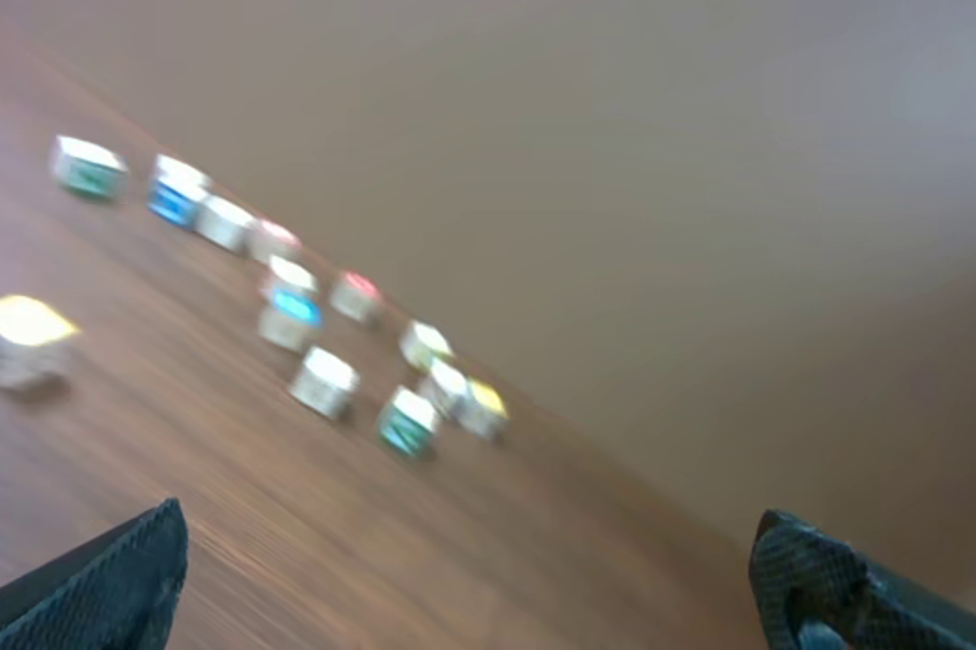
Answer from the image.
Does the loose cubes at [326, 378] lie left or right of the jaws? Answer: left
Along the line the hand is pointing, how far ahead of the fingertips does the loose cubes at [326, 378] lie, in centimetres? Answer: 28.7
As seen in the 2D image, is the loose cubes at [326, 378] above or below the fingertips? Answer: above
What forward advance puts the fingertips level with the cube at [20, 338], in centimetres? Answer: 18.4
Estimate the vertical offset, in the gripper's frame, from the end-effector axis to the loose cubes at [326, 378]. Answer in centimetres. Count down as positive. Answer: +13.5
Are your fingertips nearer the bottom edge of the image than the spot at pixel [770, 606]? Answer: no
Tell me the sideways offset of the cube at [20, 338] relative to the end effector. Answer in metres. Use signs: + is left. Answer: +0.223
